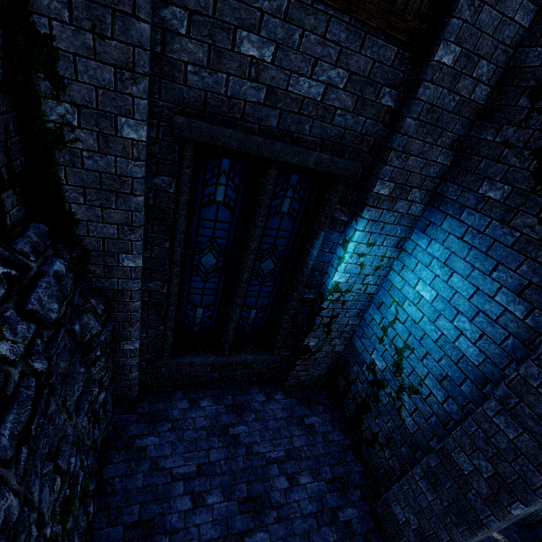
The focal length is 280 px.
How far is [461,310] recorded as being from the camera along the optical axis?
3.66m

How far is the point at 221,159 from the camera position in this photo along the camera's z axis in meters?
3.66

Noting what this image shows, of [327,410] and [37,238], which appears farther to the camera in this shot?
[327,410]

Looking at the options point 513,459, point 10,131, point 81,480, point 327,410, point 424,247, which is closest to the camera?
point 10,131

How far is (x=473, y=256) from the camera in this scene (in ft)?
11.8

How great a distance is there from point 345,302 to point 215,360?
2565 mm

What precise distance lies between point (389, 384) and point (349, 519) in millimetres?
2115

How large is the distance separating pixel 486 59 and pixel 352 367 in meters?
5.03

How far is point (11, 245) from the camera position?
2.54 m

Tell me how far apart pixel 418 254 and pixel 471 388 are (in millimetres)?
1934

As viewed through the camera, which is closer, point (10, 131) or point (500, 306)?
point (10, 131)

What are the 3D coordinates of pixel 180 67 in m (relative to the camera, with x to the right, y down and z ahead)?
(-0.89, -1.99, 2.75)

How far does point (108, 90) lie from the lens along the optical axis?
8.17ft

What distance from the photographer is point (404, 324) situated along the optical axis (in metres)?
4.49

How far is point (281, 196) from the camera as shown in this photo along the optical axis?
416cm

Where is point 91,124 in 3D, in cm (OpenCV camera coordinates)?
(-165, -135, 259)

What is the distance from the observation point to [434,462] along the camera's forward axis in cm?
352

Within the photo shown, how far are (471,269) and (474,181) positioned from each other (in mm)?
1153

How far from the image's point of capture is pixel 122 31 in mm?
2306

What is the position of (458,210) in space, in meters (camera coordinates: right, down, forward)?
(2.54, -0.83, 3.82)

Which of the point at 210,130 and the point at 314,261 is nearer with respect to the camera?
the point at 210,130

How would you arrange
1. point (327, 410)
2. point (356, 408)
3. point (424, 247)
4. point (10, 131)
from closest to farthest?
point (10, 131) → point (424, 247) → point (356, 408) → point (327, 410)

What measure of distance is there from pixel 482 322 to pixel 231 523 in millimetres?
4291
